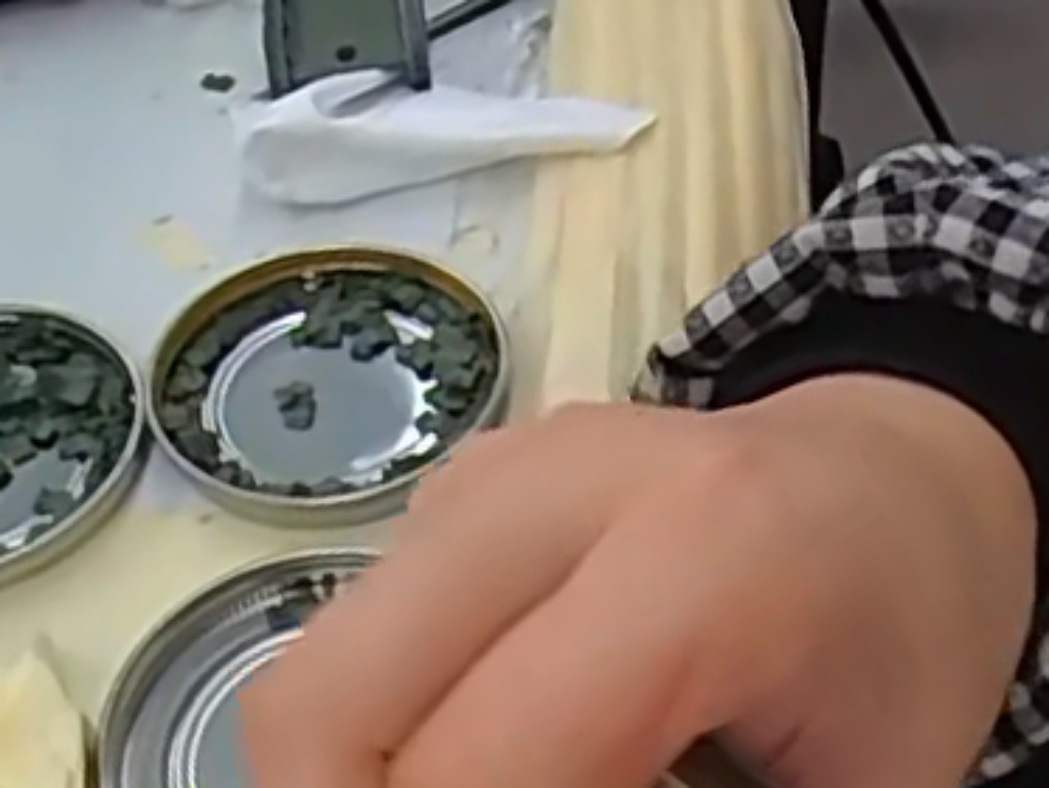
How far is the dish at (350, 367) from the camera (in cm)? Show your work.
Opposite edges: (149, 378), (508, 378)
Real size ≈ 8.1 cm
Size in the image = 508 - 149 = 359 px
Focal length ≈ 1580 px
Distance = focal length · real size / size in the image = 1580 · 8.1 / 359 = 35.6 cm
